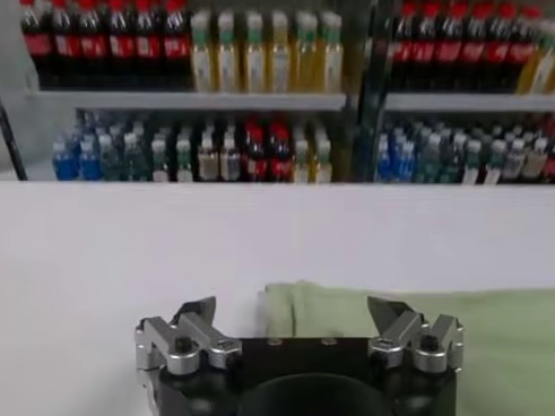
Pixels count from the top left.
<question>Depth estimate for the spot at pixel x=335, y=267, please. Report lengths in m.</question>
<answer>~0.298m.</answer>
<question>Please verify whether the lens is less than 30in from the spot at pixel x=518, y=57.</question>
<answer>No.</answer>
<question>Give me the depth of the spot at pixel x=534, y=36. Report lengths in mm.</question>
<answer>~1059mm.</answer>
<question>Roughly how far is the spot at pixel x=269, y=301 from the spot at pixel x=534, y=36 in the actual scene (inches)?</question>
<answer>~47.6in.</answer>
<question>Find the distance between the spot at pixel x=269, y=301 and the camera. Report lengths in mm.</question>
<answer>~260mm.</answer>
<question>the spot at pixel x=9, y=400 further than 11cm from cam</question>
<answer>Yes.</answer>
